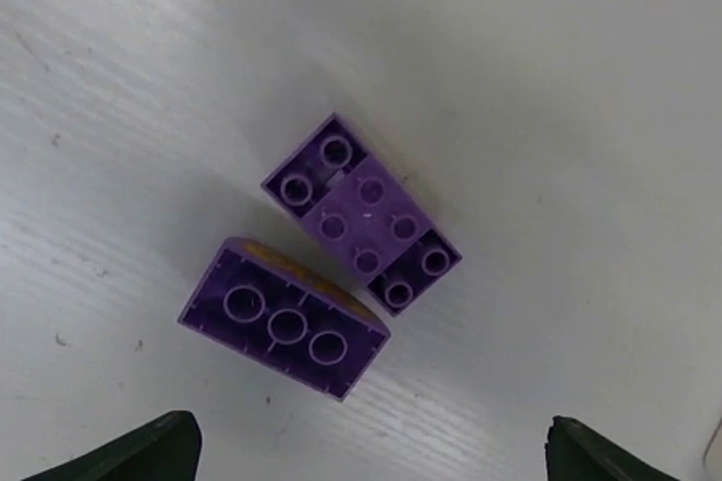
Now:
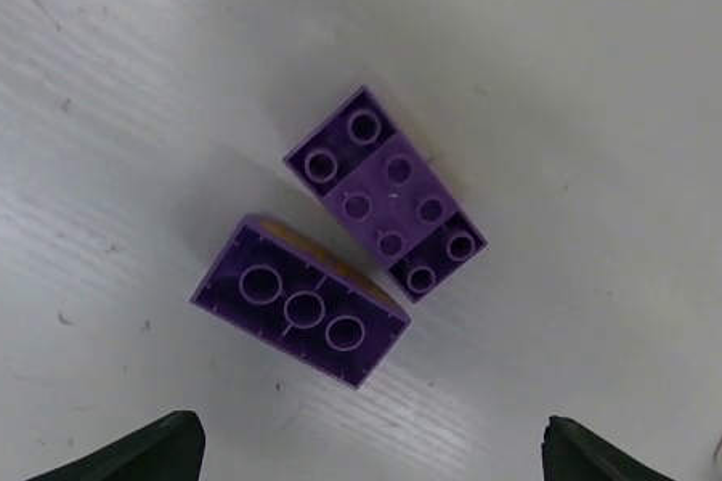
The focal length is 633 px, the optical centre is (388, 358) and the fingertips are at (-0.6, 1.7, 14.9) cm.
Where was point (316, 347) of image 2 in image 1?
[301, 361]
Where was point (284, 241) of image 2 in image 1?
[265, 261]
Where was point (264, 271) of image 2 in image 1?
[247, 291]
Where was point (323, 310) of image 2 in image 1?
[305, 326]
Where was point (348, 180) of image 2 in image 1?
[325, 202]
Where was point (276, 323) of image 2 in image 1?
[261, 339]
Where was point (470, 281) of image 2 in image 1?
[451, 293]
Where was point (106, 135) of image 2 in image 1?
[95, 167]
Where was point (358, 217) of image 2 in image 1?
[335, 236]
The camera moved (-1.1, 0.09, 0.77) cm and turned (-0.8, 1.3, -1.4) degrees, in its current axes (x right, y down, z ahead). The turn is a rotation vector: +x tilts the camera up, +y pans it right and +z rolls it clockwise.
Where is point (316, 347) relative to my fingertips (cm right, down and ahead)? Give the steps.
Same point in image 1: (301, 361)
Lens distortion: small
Without the rotation = (301, 361) rotated by (0.8, -1.3, 1.4) degrees = (286, 350)
Shift in x = 286 - 316 = -30 px
Pixels from centre = 286 - 388 = -102 px
Depth = (focal length * move right - pixels from centre * move ahead) / shift = (633 * (-1.1) - (-102) * 0.77) / (-30) = (-696.3 - (-78.54)) / (-30) = -617.76 / (-30) = 20.6 cm
Right of the camera = (x - centre x) * depth / focal length = (316 - 388) * 20.6 / 633 = -2.3 cm
Down from the camera = (y - centre y) * depth / focal length = (347 - 358) * 20.6 / 633 = -0.4 cm
From the fingertips = (right, down, depth) - fingertips = (-2.3, -0.4, 20.6) - (-0.6, 1.7, 14.9) = (-1.7, -2.1, 5.7) cm
If I closed now, would that point be between the fingertips? no
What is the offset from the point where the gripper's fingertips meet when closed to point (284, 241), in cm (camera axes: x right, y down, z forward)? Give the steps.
Same point in image 1: (265, 261)
Lens distortion: small
Without the rotation = (265, 261) rotated by (0.8, -1.3, 1.4) degrees = (252, 248)
Shift in x = 252 - 284 = -32 px
Pixels from centre = 252 - 388 = -136 px
Depth = (focal length * move right - pixels from centre * move ahead) / shift = (633 * (-1.1) - (-136) * 0.77) / (-32) = (-696.3 - (-104.72)) / (-32) = -591.58 / (-32) = 18.5 cm
Right of the camera = (x - centre x) * depth / focal length = (284 - 388) * 18.5 / 633 = -3.0 cm
Down from the camera = (y - centre y) * depth / focal length = (241 - 358) * 18.5 / 633 = -3.4 cm
From the fingertips = (right, down, depth) - fingertips = (-3.0, -3.4, 18.5) - (-0.6, 1.7, 14.9) = (-2.4, -5.1, 3.6) cm
If I closed now, would that point be between the fingertips? no
